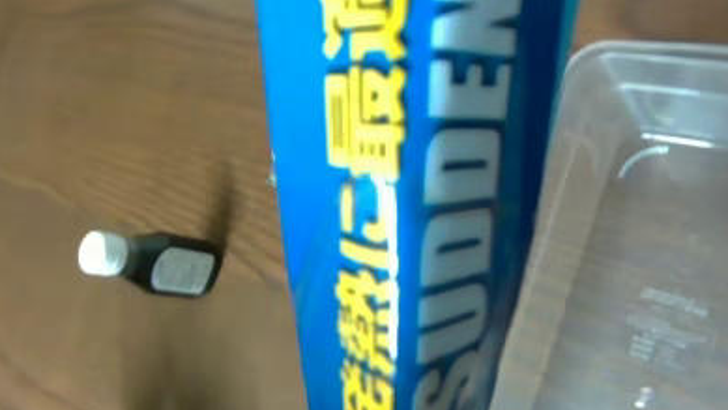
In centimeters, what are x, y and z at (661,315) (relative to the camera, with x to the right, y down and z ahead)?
(16.6, 6.2, 33.0)

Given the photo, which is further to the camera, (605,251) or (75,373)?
(75,373)

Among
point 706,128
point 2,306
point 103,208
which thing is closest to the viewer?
point 706,128

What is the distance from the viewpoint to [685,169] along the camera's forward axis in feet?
1.118

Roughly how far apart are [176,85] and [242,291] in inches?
9.23

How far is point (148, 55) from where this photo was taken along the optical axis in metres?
0.652

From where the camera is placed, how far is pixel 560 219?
0.374m

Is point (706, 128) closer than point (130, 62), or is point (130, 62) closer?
point (706, 128)

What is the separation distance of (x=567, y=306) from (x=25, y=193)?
649 mm

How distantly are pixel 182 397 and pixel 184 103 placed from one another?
0.278 m

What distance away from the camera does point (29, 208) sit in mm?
720

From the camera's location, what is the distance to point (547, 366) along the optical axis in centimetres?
35.8

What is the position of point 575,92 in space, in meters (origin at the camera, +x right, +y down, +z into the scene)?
(0.102, -0.054, 0.292)

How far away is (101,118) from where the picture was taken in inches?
26.61

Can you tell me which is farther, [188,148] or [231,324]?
[188,148]

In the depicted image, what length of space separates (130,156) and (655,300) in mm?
513

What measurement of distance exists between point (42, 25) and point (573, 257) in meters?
0.735

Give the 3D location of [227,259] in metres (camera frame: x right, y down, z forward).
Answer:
(-0.117, 0.047, 0.525)

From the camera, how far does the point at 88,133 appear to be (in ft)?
2.243

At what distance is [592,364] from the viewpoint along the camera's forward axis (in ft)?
1.129

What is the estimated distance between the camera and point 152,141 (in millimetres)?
617

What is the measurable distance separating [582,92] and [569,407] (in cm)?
18.1

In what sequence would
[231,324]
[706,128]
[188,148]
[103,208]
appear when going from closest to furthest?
[706,128]
[231,324]
[188,148]
[103,208]
